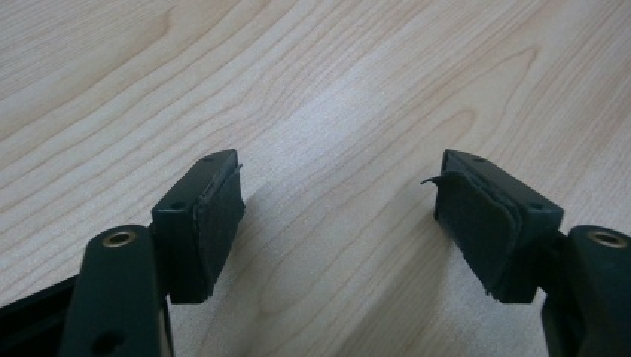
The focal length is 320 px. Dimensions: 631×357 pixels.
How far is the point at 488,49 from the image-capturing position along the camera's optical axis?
0.141 m

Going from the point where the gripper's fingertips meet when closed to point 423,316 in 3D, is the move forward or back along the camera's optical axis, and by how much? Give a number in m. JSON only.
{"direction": "back", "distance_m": 0.018}

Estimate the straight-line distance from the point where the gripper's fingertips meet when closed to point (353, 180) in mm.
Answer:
4

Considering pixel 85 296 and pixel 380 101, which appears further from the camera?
pixel 380 101

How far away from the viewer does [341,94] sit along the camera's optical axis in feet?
0.424

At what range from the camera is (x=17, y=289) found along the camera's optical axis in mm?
96

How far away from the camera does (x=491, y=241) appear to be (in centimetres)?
7.1

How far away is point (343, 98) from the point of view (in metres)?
0.128

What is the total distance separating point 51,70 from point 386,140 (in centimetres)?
14.1

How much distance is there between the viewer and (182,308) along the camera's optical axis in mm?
94

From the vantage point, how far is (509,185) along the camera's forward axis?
2.81 inches

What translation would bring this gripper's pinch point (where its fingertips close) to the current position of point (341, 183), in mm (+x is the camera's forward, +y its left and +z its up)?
(0, 1, 0)

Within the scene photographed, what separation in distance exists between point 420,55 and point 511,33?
46mm

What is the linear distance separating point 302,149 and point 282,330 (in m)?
0.060

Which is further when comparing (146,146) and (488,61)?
(488,61)

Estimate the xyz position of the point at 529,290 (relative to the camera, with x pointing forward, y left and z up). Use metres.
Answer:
(0.068, -0.045, -0.024)

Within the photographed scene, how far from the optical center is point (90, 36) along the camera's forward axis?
0.471 ft

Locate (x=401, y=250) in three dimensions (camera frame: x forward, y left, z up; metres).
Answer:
(0.102, -0.027, -0.023)

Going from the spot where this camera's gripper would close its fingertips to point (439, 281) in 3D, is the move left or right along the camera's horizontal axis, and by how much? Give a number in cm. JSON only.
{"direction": "right", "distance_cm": 2.8}

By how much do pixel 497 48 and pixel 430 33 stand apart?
0.098 ft

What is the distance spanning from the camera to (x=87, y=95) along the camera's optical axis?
0.421ft

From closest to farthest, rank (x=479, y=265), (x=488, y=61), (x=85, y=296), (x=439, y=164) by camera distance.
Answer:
(x=85, y=296) < (x=479, y=265) < (x=439, y=164) < (x=488, y=61)

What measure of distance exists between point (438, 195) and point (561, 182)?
50mm

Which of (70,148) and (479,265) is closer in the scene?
(479,265)

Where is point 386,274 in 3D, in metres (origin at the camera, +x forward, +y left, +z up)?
(0.098, -0.021, -0.029)

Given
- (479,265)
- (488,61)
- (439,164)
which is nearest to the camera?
(479,265)

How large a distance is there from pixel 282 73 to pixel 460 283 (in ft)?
0.335
